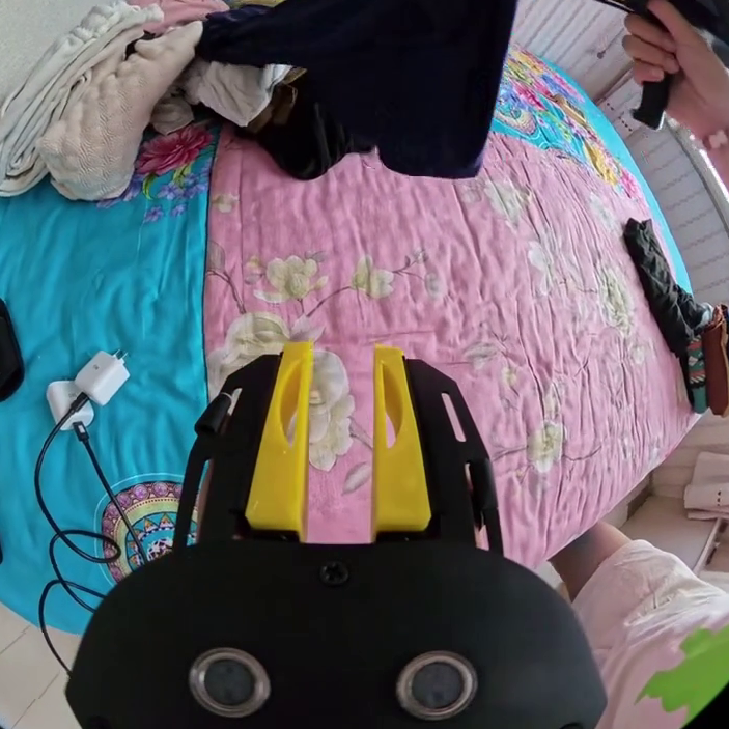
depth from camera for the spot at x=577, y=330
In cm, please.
47.6 centimeters.
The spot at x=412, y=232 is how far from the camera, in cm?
38.9 centimeters.
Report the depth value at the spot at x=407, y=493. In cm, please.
7.0 centimeters.
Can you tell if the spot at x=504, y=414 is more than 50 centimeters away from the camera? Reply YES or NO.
NO.
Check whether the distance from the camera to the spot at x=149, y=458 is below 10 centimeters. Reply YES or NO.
NO.
